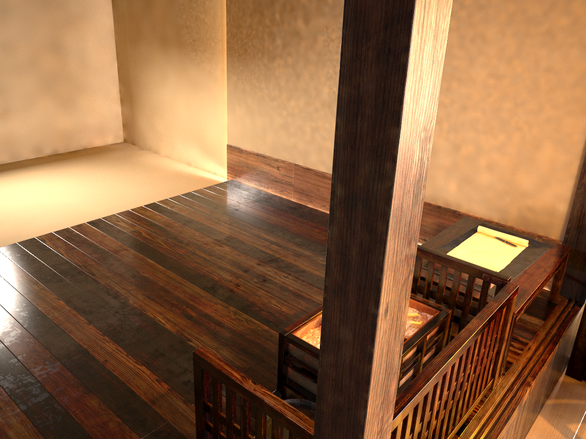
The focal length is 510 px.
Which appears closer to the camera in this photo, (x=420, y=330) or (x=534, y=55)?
(x=420, y=330)

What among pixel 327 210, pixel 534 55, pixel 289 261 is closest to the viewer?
pixel 534 55

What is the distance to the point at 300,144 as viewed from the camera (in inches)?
156

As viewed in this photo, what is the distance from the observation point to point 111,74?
17.8 ft

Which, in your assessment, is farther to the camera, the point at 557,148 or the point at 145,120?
the point at 145,120

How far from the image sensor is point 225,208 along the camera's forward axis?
394 cm

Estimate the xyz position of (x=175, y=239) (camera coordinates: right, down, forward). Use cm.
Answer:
(-79, 23, 341)

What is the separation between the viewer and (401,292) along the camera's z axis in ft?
2.76

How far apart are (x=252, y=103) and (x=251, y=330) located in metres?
2.26

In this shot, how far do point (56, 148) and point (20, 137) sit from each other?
0.37 m

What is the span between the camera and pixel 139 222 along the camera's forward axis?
3.65m

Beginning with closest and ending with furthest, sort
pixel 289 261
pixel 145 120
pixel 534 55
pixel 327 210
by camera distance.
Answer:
1. pixel 534 55
2. pixel 289 261
3. pixel 327 210
4. pixel 145 120

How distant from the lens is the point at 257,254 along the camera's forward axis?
3248mm

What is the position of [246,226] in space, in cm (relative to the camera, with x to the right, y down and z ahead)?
(-33, 15, 366)

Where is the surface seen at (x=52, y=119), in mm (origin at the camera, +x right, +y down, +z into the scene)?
(-2398, -857, 5068)

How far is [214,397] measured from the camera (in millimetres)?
1560

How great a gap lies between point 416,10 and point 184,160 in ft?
15.3

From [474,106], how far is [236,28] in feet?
6.81

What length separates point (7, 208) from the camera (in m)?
3.89

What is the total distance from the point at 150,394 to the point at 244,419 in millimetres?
745

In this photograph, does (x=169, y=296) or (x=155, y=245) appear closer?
(x=169, y=296)

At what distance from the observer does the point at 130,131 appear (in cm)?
560

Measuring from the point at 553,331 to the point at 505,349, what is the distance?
1.88 feet
